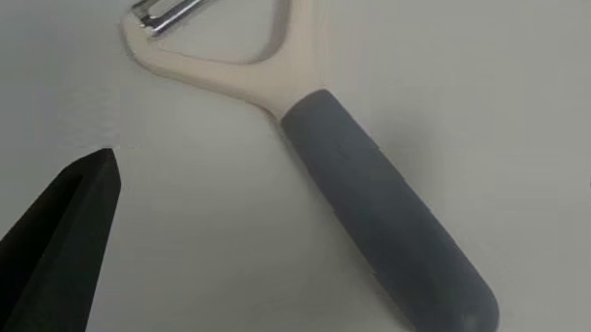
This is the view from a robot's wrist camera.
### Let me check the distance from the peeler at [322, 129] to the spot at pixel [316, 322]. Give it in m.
roughly 0.060 m

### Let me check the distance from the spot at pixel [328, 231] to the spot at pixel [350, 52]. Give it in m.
roughly 0.059 m

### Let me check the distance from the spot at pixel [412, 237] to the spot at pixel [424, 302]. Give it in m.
roughly 0.018 m

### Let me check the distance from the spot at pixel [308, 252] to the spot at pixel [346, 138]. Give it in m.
roughly 0.039 m

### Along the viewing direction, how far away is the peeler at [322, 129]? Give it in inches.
roughly 7.3 in

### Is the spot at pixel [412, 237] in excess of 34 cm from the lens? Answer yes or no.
no

